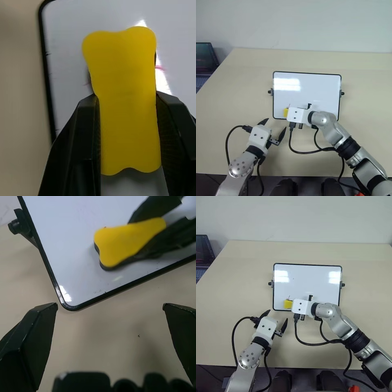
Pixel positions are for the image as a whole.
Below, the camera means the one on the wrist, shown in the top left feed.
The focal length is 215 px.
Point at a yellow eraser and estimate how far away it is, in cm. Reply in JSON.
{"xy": [123, 93], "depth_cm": 9.3}
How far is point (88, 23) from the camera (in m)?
0.135
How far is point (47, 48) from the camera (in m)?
0.131
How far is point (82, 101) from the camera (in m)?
0.091
